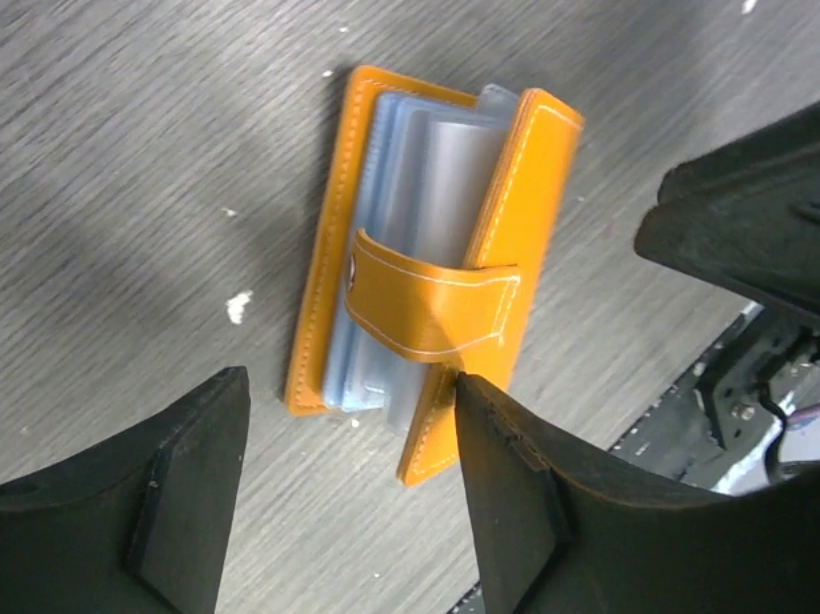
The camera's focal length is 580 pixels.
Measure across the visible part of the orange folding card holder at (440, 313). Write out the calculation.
Real size ≈ 6.2 cm
Edge pixels: (314, 247), (533, 302)
Size in the image = √((533 − 314)² + (302 − 247)²) = 226 px
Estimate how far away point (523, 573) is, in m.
0.090
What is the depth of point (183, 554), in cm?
9.5
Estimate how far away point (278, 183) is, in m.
0.157
